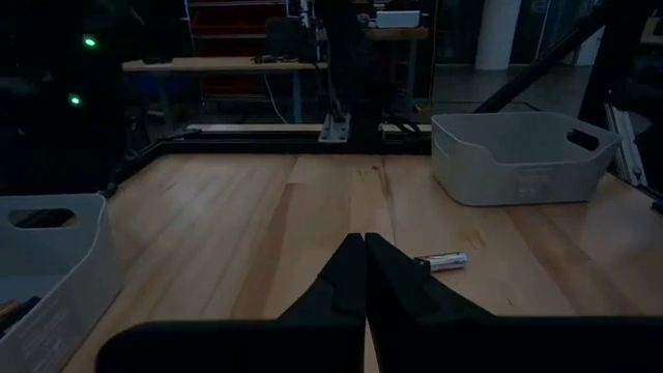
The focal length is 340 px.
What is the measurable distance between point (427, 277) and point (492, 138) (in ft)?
1.61

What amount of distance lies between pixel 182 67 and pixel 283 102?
861mm

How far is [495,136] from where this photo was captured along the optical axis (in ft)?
1.65

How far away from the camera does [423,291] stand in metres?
0.07

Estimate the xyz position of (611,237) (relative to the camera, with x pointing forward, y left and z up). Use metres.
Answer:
(0.349, -0.292, -0.051)

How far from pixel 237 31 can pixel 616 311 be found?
379.9cm

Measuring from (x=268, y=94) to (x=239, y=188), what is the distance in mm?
2814

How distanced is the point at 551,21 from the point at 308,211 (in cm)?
557.2

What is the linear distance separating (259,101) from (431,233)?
10.934ft

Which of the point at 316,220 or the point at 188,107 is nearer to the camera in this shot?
the point at 316,220

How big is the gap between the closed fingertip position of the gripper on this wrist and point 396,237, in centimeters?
25.4

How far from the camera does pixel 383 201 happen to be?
43.0 cm

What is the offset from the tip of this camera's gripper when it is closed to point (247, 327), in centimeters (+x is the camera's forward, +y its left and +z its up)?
(-7.5, 1.9, 0.5)

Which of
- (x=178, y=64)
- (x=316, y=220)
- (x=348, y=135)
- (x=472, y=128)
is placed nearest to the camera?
(x=316, y=220)

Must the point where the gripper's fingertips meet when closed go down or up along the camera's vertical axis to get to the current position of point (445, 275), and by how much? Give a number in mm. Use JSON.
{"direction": "down", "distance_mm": 58}

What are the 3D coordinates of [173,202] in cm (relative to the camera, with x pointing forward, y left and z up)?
(43.6, 20.9, -1.7)

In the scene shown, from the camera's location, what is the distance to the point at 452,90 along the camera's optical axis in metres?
4.02

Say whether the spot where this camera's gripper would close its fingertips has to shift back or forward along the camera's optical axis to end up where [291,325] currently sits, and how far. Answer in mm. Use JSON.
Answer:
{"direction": "back", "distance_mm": 75}

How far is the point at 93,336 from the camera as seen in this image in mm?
249

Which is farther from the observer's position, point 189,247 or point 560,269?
point 189,247

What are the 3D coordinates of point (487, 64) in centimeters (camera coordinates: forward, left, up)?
(477.3, -220.0, 178.6)

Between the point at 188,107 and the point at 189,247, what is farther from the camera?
the point at 188,107

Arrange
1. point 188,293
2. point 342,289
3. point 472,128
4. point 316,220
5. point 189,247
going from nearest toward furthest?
point 342,289 < point 188,293 < point 189,247 < point 316,220 < point 472,128

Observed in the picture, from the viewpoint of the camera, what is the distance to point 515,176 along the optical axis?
395mm

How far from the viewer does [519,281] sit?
0.965 ft

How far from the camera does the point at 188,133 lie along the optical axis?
64.4 cm

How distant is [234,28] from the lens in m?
3.42
